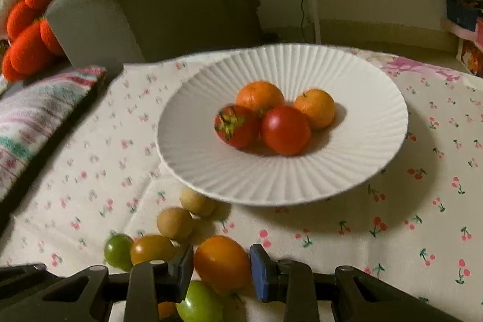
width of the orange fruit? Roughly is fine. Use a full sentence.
In reality, the orange fruit is 27 millimeters wide.
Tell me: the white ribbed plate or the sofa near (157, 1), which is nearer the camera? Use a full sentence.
Looking at the white ribbed plate and the sofa, what sits nearer the lens is the white ribbed plate.
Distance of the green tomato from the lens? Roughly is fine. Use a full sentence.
The camera sees the green tomato at a depth of 143 millimeters.
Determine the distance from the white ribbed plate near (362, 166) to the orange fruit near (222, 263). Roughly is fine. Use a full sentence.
In the real scene, the white ribbed plate and the orange fruit are separated by 103 millimeters, point to point.
